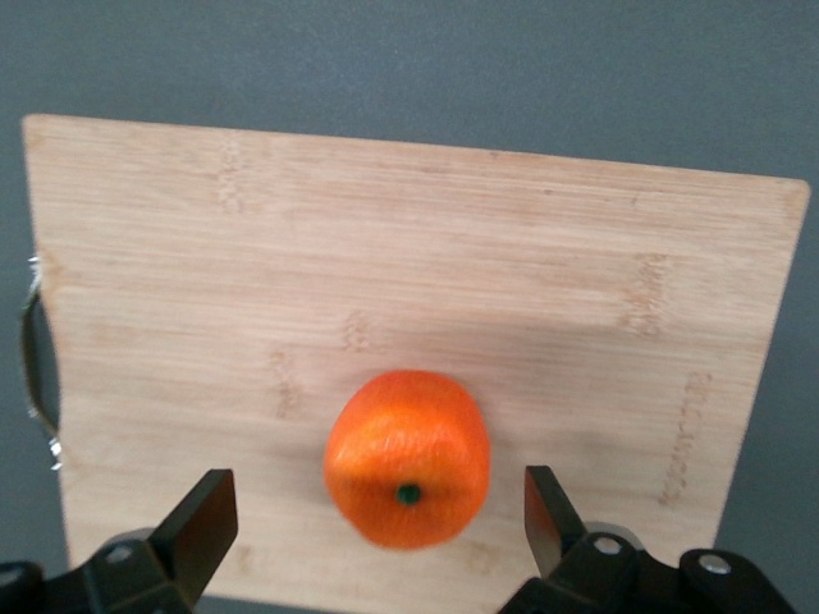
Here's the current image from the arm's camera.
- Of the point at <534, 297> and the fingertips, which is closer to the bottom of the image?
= the fingertips
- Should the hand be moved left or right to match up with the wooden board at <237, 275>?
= left
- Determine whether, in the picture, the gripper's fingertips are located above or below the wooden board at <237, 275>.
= below
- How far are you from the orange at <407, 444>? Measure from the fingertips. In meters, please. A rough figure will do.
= 0.02
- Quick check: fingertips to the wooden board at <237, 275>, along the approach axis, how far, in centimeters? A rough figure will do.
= 6
